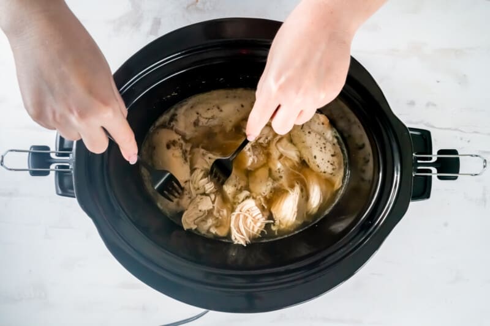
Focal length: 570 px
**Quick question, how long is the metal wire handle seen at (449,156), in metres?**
I'd guess 0.073 m.

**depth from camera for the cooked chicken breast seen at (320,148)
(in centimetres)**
It's roughly 65.4 cm from the lens.

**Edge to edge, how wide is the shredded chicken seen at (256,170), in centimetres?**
17.0 cm, roughly.

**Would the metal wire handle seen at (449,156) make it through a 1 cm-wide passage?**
no

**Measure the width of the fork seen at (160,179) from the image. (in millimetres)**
About 25 mm across.

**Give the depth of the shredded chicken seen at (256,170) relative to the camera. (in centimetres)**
Looks like 66.6 cm.

